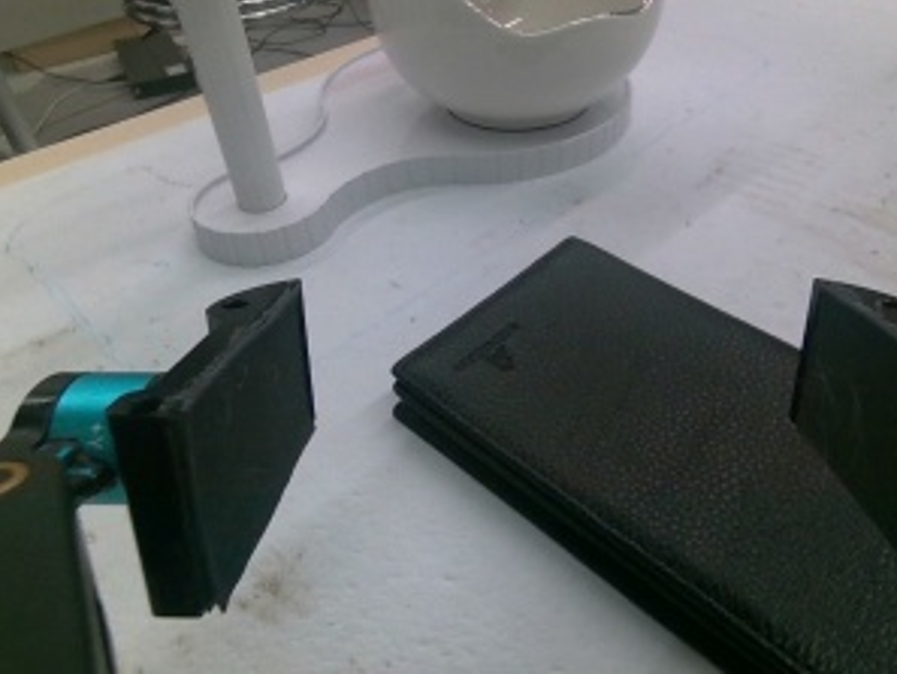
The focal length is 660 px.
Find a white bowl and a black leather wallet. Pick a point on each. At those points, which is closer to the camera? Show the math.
White bowl: pixel (554, 40), depth ≈ 26.3 cm
Black leather wallet: pixel (596, 391), depth ≈ 18.9 cm
Comparison: 18.9 < 26.3
Answer: black leather wallet
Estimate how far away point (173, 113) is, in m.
0.37
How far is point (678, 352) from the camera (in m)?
0.20
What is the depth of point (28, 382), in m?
0.22
